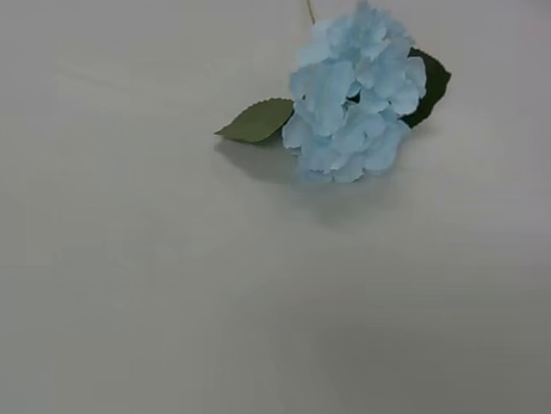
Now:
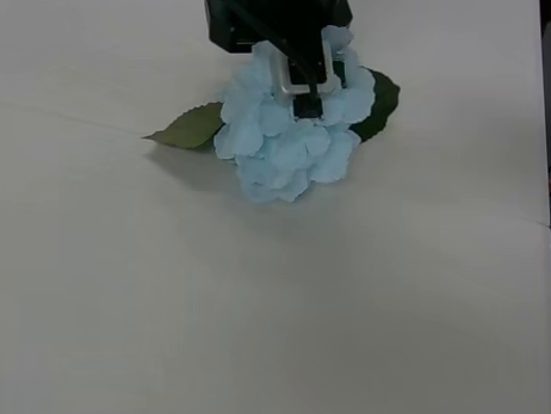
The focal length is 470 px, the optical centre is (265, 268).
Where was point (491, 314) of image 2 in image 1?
[520, 302]
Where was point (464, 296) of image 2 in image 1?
[495, 283]
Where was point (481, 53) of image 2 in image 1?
[529, 60]
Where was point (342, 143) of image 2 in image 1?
[393, 133]
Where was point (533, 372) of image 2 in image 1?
out of view
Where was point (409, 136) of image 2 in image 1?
[454, 133]
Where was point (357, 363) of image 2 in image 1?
[390, 333]
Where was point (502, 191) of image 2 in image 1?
[539, 190]
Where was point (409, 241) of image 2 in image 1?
[447, 228]
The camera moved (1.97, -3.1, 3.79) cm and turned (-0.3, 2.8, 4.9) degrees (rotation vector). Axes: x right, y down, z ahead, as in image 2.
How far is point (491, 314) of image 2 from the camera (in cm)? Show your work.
Match in image 1: (520, 302)
Lens distortion: small
Corrected for the turn = (520, 302) rotated by (0.3, -2.8, -4.9) degrees = (493, 278)
Parallax in y = 278 - 314 = -36 px
Pixels from centre = 278 - 268 = 10 px
Depth = (focal length * move down - pixels from centre * move ahead) / parallax = (470 * (-3.1) - 10 * 3.79) / (-36) = (-1457 - 37.9) / (-36) = -1494.9 / (-36) = 41.5 cm
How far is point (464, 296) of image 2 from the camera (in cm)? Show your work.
Match in image 1: (495, 283)
Lens distortion: small
Corrected for the turn = (495, 283) rotated by (0.3, -2.8, -4.9) degrees = (468, 262)
Parallax in y = 262 - 296 = -34 px
Pixels from centre = 262 - 268 = -6 px
Depth = (focal length * move down - pixels from centre * move ahead) / parallax = (470 * (-3.1) - (-6) * 3.79) / (-34) = (-1457 - (-22.74)) / (-34) = -1434.26 / (-34) = 42.2 cm
